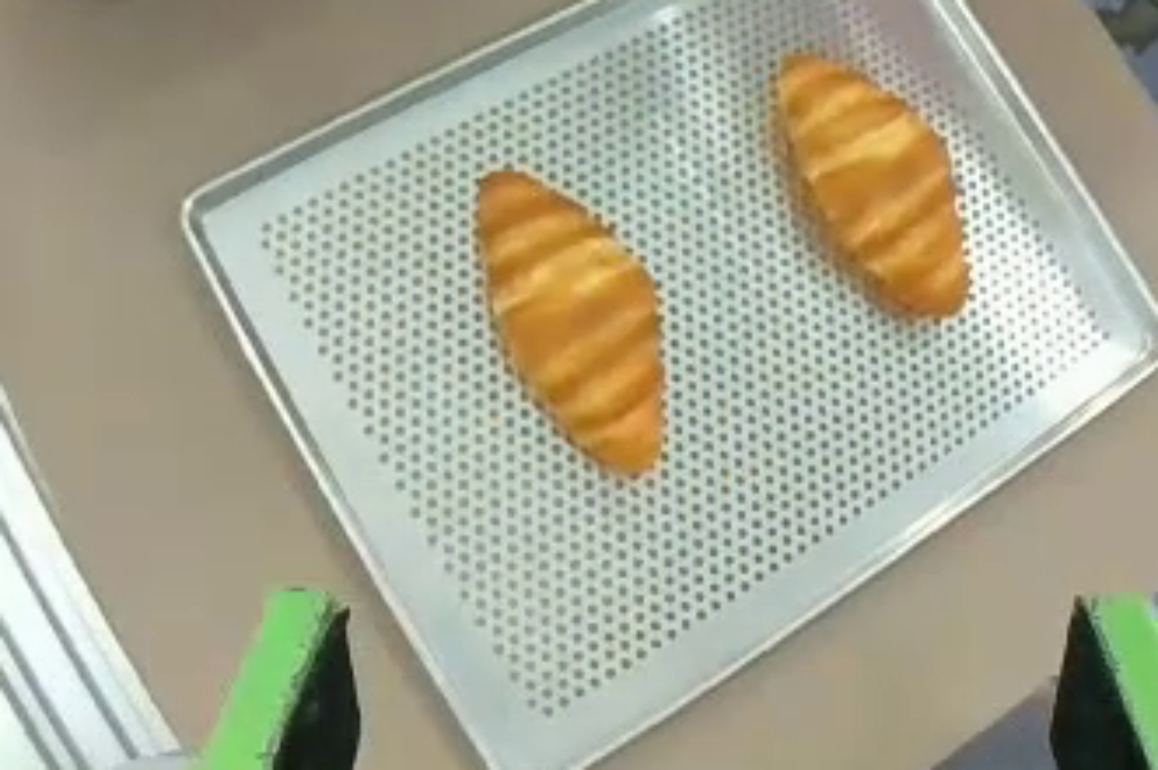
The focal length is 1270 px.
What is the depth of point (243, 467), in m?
0.528
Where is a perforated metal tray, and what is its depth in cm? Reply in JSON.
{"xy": [575, 596], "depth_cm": 54.7}
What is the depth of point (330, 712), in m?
0.123
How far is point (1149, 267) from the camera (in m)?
0.665
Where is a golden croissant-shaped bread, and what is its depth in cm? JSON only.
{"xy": [575, 299], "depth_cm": 53.5}
